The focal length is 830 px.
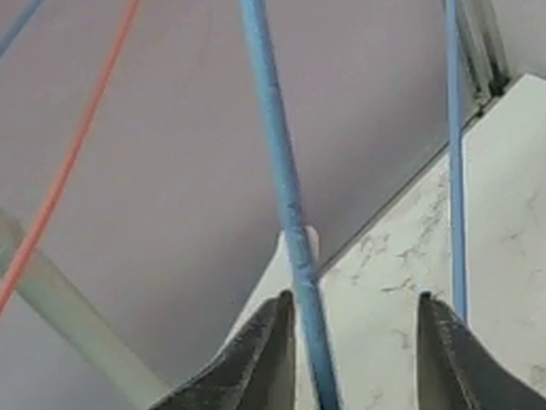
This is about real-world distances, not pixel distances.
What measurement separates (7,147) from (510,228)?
36.0cm

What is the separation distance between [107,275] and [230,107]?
6.00 inches

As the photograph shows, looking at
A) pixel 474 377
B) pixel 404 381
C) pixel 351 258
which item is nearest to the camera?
pixel 474 377

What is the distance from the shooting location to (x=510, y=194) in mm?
642

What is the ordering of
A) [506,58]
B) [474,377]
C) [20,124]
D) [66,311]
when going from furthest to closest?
[506,58], [20,124], [66,311], [474,377]

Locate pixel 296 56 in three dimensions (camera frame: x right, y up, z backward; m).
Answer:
(0.019, 0.114, -0.643)

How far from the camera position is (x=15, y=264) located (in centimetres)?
40.7

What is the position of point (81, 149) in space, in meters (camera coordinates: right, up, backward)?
(-0.125, 0.037, -0.569)

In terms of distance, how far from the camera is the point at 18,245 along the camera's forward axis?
411mm

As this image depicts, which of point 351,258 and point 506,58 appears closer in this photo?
point 351,258

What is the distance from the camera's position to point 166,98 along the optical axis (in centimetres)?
59.2

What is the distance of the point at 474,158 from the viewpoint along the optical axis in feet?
2.245

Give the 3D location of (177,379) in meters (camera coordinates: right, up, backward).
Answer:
(-0.078, -0.145, -0.706)

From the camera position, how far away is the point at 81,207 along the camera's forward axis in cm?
58.6

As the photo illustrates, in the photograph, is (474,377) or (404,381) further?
(404,381)

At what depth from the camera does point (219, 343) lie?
71.7 centimetres

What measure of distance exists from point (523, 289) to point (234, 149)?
0.789ft

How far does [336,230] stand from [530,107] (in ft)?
0.663

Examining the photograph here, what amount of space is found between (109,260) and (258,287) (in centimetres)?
12.0

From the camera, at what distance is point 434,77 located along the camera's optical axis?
747 millimetres

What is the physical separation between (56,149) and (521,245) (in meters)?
0.335

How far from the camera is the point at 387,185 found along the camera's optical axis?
2.507 feet
